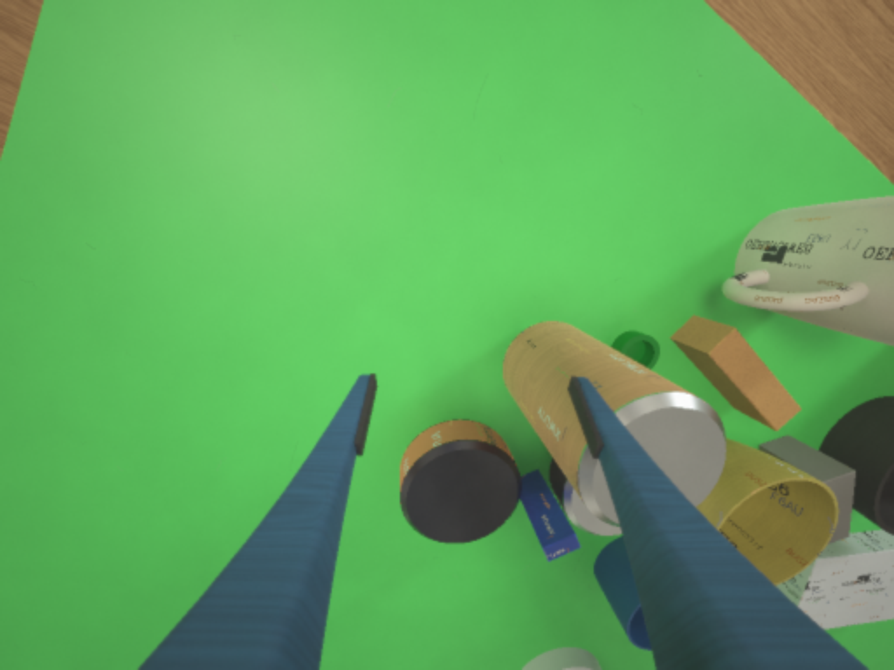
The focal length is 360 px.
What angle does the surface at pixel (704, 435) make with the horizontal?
about 0°
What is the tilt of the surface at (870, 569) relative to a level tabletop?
about 0°
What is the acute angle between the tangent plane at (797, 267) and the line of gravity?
about 3°
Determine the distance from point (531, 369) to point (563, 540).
about 4.4 inches
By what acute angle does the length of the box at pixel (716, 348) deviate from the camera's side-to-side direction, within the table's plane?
about 42°
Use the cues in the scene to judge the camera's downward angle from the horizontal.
about 72°
